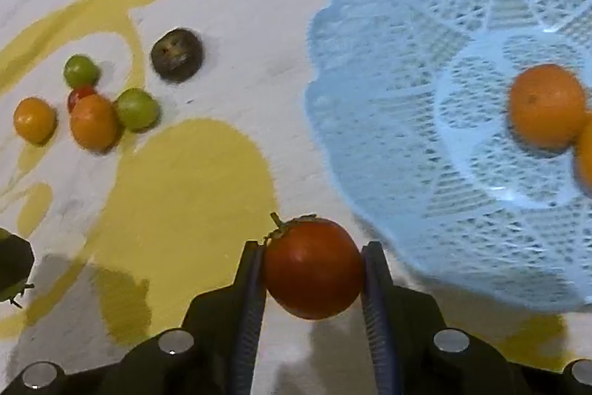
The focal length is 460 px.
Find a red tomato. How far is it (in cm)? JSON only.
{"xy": [312, 257], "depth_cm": 11.1}
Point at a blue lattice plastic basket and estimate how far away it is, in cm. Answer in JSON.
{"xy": [423, 37], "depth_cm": 24.0}
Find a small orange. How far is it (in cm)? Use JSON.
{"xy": [545, 100], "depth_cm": 17.8}
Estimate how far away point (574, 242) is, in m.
0.17
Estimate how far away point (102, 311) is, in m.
0.25
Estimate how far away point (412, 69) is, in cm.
23.6
